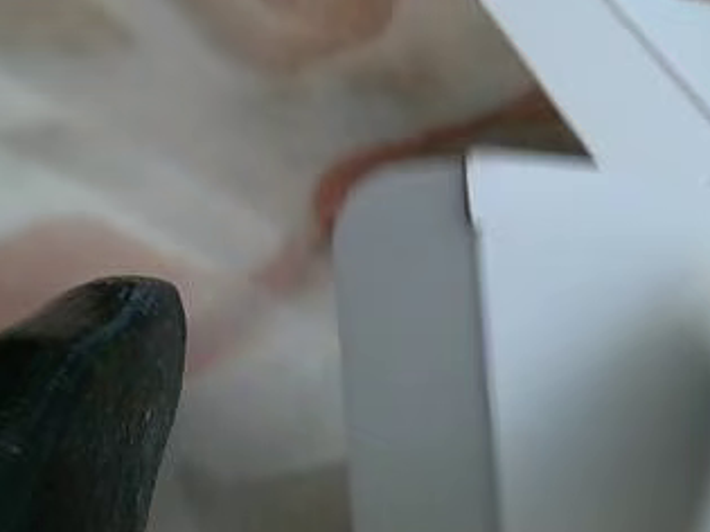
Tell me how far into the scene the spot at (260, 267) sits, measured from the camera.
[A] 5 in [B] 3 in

[A] 5 in

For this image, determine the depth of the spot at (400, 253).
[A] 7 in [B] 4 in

[B] 4 in

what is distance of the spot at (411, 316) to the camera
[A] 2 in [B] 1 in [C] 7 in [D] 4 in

[D] 4 in

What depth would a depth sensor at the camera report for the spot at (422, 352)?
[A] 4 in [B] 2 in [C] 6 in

[A] 4 in

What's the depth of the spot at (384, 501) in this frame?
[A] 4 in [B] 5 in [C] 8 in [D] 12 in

[A] 4 in

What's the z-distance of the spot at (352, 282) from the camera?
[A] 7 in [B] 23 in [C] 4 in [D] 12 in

[C] 4 in

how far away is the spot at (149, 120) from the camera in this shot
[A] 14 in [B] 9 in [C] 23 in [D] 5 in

[D] 5 in

